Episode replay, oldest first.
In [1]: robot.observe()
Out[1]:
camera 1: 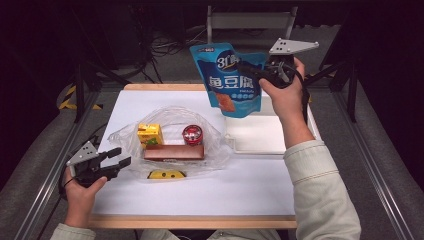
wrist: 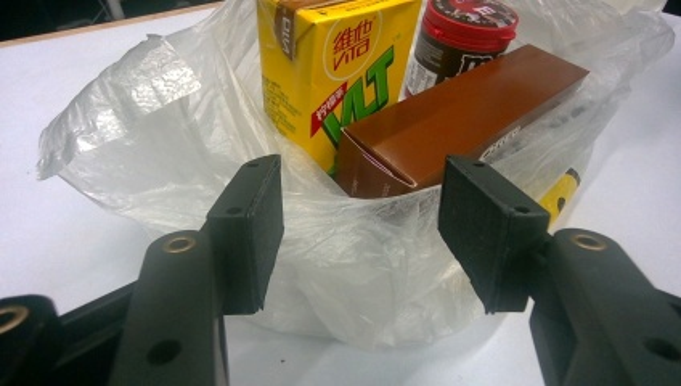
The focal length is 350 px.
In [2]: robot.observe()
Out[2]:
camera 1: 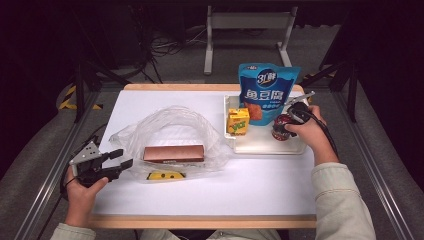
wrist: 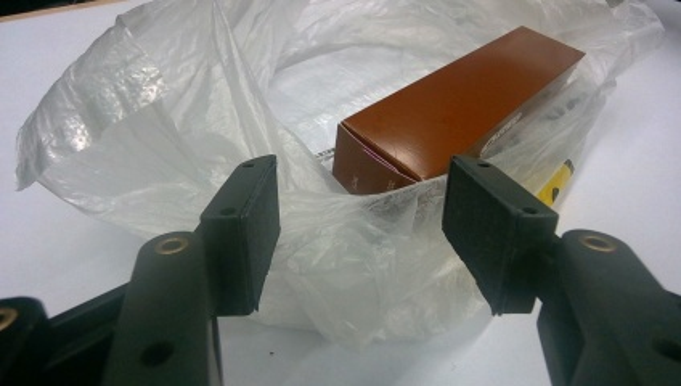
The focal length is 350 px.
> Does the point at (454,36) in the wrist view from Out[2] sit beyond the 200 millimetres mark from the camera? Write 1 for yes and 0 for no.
1
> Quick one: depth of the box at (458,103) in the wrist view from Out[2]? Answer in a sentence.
The depth of the box at (458,103) in the wrist view from Out[2] is 182 millimetres.
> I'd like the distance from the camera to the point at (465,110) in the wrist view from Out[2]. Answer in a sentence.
The point at (465,110) in the wrist view from Out[2] lies at roughly 179 millimetres from the camera.
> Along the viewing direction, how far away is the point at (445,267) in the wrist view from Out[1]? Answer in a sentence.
Relative to the camera, the point at (445,267) in the wrist view from Out[1] sits at a depth of 163 millimetres.
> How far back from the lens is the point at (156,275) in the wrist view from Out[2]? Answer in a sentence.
The point at (156,275) in the wrist view from Out[2] appears at a camera distance of 63 millimetres.
